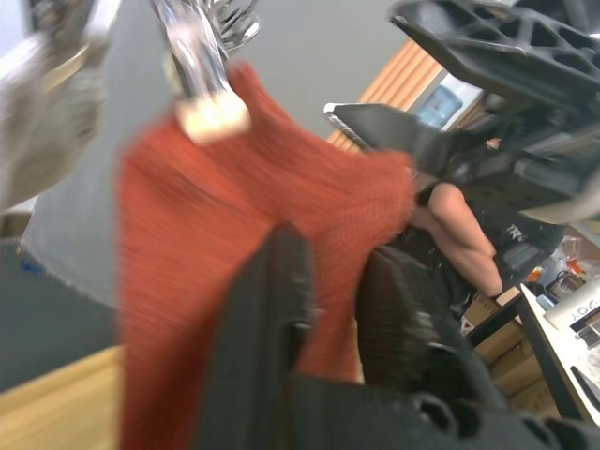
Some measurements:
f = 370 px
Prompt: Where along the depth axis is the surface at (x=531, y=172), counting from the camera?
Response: ~5.0 in

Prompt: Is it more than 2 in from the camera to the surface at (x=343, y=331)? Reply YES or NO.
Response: YES

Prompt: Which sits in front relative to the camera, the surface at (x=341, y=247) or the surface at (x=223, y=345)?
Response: the surface at (x=223, y=345)

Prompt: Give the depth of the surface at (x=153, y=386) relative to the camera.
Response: ~3.2 in

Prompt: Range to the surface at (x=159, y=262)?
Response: ~3.6 in

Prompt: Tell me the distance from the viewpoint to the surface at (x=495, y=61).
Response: ~4.0 in

